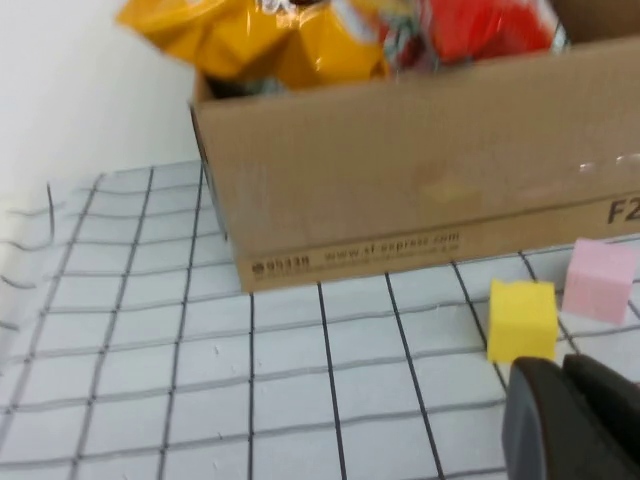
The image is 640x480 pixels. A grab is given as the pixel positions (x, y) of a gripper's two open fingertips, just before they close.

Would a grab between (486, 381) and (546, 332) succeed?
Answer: No

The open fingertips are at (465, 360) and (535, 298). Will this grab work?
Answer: Yes

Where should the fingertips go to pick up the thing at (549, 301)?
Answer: [[469, 328], [568, 339]]

